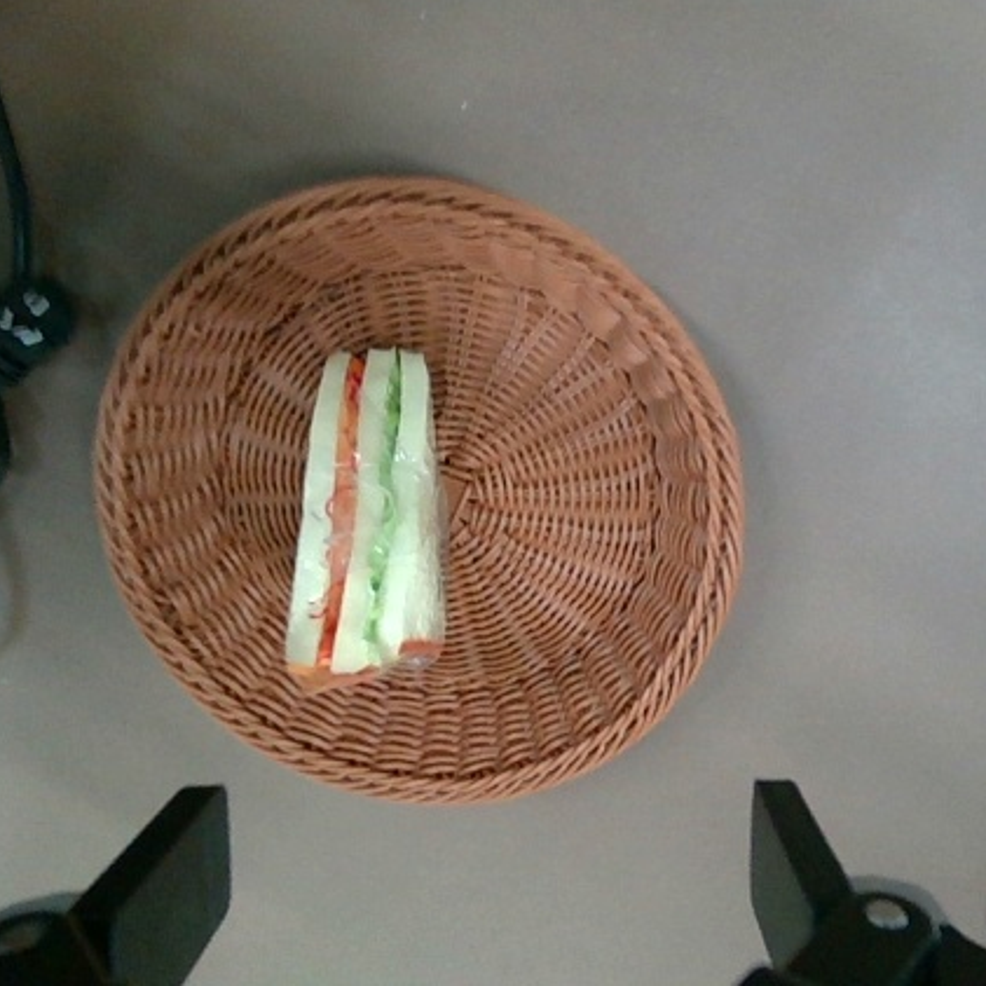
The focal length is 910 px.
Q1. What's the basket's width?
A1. Approximately 29 centimeters.

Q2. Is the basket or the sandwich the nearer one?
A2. The sandwich.

